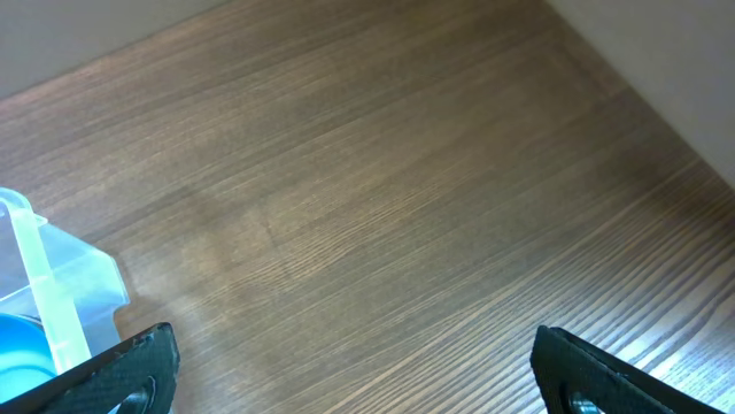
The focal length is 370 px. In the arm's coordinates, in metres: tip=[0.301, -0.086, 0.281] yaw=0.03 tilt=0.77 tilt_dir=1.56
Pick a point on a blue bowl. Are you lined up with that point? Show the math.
Blue bowl: at (26, 360)
Spot straight below the gripper: (352, 340)
Gap right in the image ≈ -0.270 m
Gap up in the image ≈ -0.019 m
Image right, in the arm's axes = (cos(yaw), sin(yaw)) = (cos(0.03), sin(0.03)) = (1.000, 0.030)
Image up, in the arm's axes = (-sin(yaw), cos(yaw)) = (-0.030, 1.000)
Move = gap right × image right + gap up × image up = -0.270 × (1.000, 0.030) + (-0.019) × (-0.030, 1.000) = (-0.269, -0.027) m
Goal = tip + move = (0.301, -0.086) + (-0.269, -0.027) = (0.032, -0.113) m
Length of the move = √((-0.269)² + (-0.027)²) = 0.270 m
Lined up (within 0.02 m)? 0.270 ≥ 0.02, so no
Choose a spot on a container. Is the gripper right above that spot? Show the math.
Container: at (62, 288)
Spot straight below the gripper: (352, 340)
Gap right in the image ≈ -0.216 m
Gap up in the image ≈ 0.033 m
Image right, in the arm's axes = (cos(yaw), sin(yaw)) = (cos(0.03), sin(0.03)) = (1.000, 0.030)
Image up, in the arm's axes = (-sin(yaw), cos(yaw)) = (-0.030, 1.000)
Move = gap right × image right + gap up × image up = -0.216 × (1.000, 0.030) + 0.033 × (-0.030, 1.000) = (-0.217, 0.027) m
Goal = tip + move = (0.301, -0.086) + (-0.217, 0.027) = (0.084, -0.059) m
Length of the move = √((-0.217)² + 0.027²) = 0.219 m
Lined up (within 0.02 m)? 0.219 ≥ 0.02, so no
